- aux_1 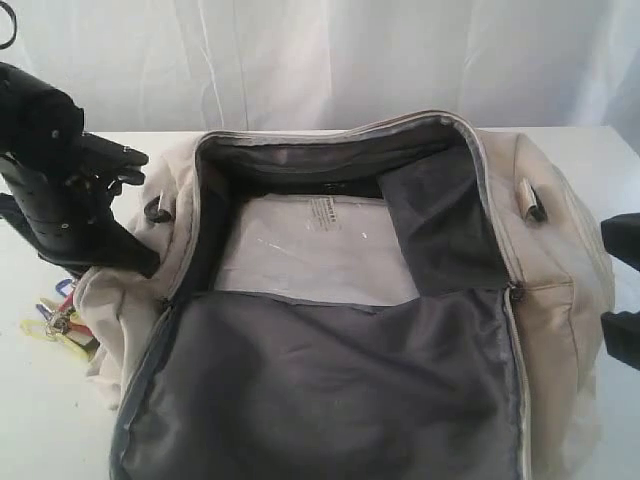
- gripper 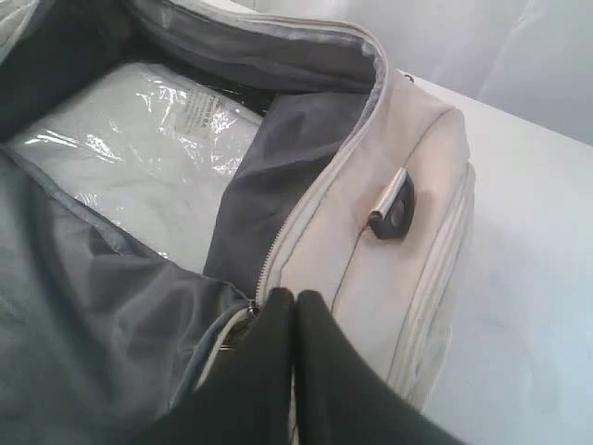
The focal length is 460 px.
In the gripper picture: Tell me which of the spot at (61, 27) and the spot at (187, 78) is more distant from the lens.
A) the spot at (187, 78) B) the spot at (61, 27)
A)
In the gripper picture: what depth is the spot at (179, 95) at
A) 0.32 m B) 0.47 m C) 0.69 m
B)
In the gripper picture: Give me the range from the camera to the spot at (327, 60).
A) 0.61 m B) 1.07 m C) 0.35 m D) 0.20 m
C)
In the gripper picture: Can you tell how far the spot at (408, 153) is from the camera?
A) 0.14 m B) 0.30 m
B)
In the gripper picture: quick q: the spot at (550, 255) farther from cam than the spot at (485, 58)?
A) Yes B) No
B)
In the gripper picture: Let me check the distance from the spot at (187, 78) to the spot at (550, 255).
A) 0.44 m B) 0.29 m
A)
